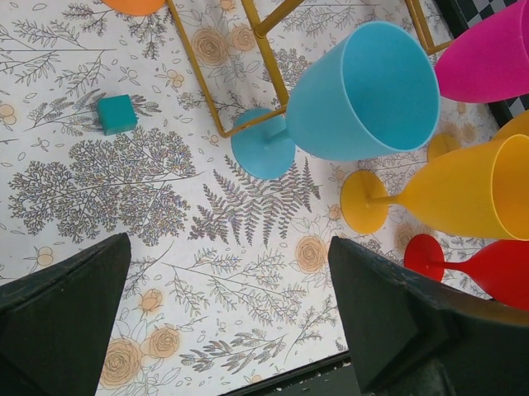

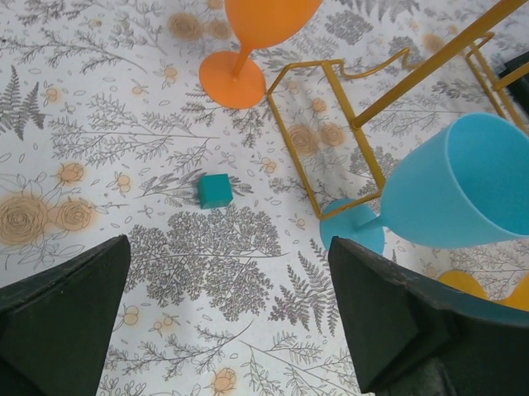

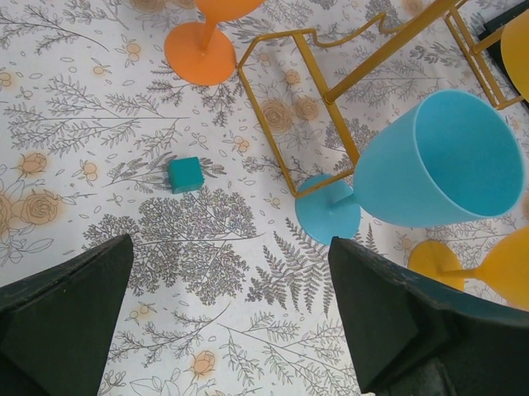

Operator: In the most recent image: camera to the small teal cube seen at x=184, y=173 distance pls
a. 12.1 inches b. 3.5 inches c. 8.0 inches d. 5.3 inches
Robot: a. 12.1 inches
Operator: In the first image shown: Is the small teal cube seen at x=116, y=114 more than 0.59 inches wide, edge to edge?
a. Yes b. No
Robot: a. Yes
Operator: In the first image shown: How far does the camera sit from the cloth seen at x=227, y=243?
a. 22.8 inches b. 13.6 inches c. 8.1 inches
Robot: b. 13.6 inches
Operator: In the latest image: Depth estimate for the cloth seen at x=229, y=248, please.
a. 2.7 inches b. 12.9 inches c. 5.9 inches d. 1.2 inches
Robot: b. 12.9 inches
